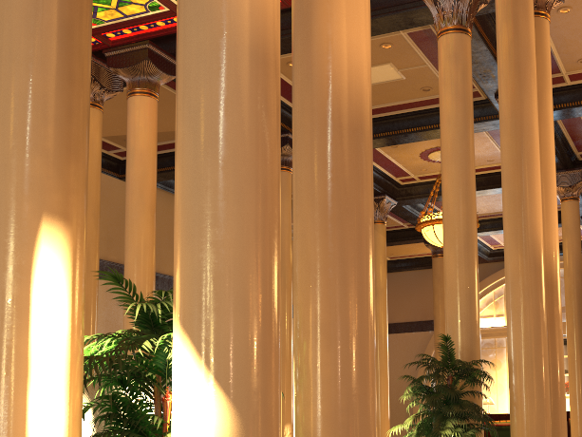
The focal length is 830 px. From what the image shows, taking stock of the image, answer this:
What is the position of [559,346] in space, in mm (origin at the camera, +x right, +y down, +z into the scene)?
(2556, 1197, 7519)

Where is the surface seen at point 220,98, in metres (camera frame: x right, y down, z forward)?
(-0.22, -0.38, 2.79)

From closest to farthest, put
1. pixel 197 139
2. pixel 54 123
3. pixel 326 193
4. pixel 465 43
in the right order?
pixel 197 139
pixel 54 123
pixel 326 193
pixel 465 43

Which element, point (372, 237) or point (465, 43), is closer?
point (372, 237)

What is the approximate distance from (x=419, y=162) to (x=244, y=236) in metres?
13.4

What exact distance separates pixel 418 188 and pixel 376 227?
1223 mm

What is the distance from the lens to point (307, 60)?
3.65 m

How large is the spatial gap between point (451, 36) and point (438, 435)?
417cm

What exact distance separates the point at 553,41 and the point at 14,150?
900cm

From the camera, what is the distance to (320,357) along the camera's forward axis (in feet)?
10.9

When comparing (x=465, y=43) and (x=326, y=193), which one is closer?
(x=326, y=193)

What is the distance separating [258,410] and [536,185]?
5.16m

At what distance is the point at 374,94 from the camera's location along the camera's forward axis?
12.6 metres

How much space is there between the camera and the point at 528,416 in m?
6.64

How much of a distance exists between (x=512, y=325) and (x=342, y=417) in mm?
4031

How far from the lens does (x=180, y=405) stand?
262 cm

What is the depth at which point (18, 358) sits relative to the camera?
298 centimetres

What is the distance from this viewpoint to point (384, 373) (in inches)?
637

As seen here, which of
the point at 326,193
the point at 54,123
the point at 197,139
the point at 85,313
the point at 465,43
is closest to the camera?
the point at 197,139

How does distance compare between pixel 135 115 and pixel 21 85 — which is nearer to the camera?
pixel 21 85

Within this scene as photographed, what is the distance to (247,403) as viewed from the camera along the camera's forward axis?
257cm

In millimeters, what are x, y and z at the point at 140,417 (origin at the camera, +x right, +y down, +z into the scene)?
(-625, 844, 3553)

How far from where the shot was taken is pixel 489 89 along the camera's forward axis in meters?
11.6
